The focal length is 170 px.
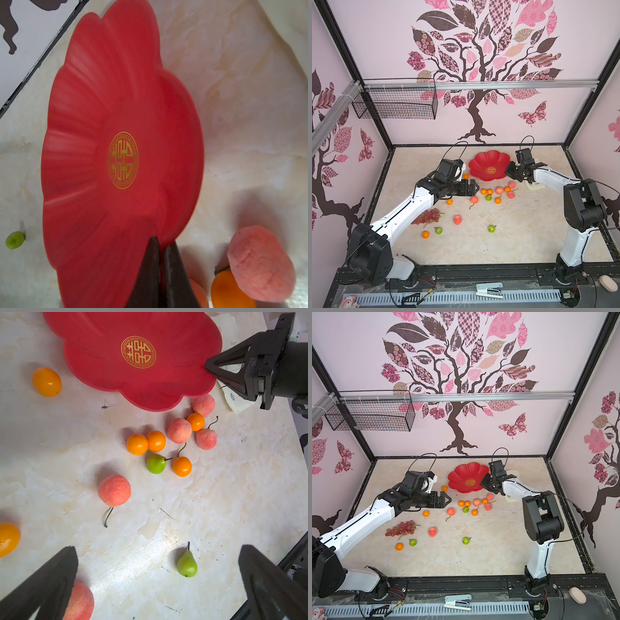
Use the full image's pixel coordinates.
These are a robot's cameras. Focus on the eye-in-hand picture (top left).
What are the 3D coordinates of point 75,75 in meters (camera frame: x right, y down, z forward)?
(-0.087, -0.082, 0.194)

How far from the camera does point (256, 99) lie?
0.427ft

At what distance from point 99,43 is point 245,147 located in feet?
0.53

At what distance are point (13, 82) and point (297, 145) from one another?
20.87 inches

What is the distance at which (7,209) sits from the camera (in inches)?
17.59

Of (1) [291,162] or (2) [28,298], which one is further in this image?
(2) [28,298]

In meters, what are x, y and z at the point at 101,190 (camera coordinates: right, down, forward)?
(-0.061, 0.038, 0.205)

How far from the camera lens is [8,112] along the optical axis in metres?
0.41

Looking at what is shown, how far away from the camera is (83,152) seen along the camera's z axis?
21.6cm

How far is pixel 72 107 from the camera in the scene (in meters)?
0.21

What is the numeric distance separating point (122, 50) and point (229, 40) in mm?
93

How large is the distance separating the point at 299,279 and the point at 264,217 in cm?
4.4

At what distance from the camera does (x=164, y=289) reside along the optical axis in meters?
0.07

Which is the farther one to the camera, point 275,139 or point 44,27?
point 44,27

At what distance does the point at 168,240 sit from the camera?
0.279ft

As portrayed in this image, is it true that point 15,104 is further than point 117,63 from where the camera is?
Yes

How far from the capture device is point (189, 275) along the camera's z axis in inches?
6.87

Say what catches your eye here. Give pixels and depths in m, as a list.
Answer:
- empty red fruit bowl (87, 159): 0.216 m
